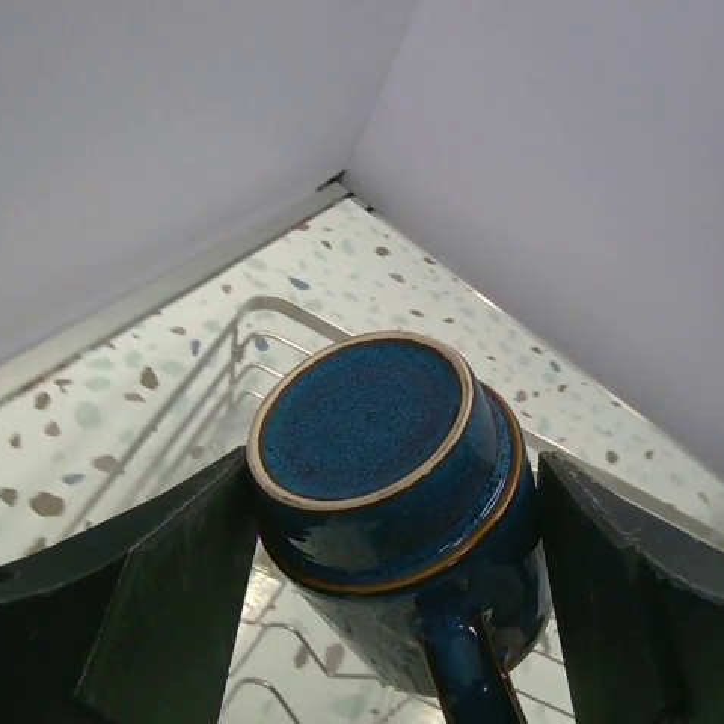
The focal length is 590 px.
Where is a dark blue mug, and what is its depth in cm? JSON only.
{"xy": [388, 460], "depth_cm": 10.8}
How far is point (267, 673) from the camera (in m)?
0.345
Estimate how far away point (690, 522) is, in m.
0.604
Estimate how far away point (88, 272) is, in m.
0.420
